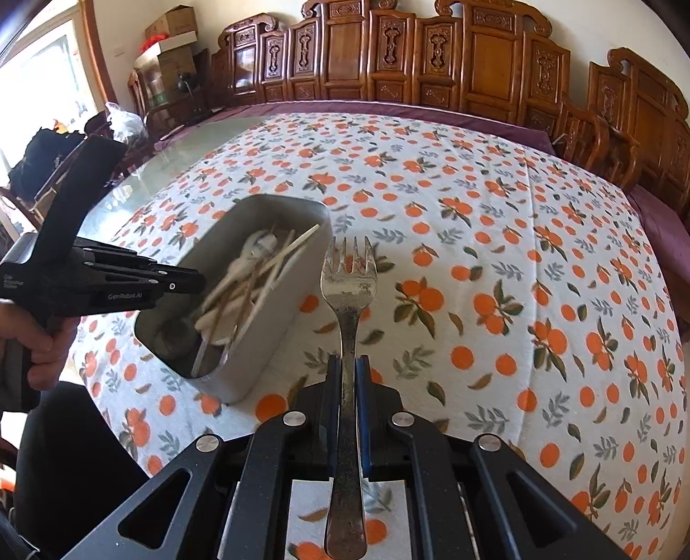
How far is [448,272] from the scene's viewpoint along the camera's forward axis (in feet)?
0.892

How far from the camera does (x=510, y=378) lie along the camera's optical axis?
0.634ft

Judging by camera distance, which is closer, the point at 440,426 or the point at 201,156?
the point at 440,426

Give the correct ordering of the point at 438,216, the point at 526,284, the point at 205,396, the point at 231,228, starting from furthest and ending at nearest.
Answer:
the point at 438,216, the point at 231,228, the point at 526,284, the point at 205,396

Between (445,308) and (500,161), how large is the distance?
37.6cm

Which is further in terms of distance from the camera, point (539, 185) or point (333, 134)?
point (333, 134)

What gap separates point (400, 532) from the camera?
5.05 inches

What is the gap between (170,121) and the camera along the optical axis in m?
1.324

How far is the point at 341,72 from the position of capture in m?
1.128

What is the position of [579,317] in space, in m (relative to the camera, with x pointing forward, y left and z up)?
(0.218, -0.250, -0.035)

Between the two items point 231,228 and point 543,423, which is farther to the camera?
point 231,228

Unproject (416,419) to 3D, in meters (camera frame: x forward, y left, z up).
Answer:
(0.074, -0.022, -0.042)

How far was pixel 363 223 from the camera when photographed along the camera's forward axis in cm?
33.4

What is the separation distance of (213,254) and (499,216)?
1.179ft

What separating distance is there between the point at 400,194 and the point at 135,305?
0.340m

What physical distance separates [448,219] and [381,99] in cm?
113.2

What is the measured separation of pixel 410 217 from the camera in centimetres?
33.5

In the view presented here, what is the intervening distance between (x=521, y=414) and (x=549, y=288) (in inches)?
5.84

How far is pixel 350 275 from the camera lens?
13.4cm

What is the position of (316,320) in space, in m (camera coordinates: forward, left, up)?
(0.251, 0.026, -0.037)

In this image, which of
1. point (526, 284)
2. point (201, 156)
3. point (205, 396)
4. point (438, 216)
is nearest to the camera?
point (205, 396)

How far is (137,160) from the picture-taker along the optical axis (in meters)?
1.313

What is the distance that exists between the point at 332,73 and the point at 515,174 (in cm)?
120.9
